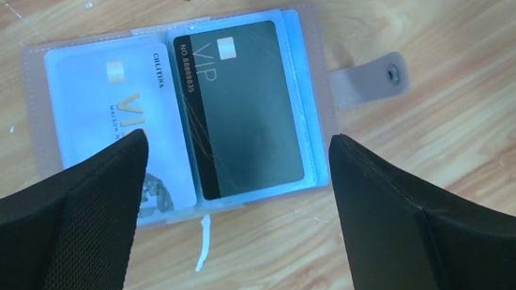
(1) Direction check: does moving the pale VIP card at <110, 76> to the dark VIP card at <232, 74> mean going left or right in the image?
[a] left
[b] right
Solution: [b] right
(2) Is the measured width of the dark VIP card at <232, 74> below 3 in?
[a] Yes
[b] No
Solution: [a] Yes
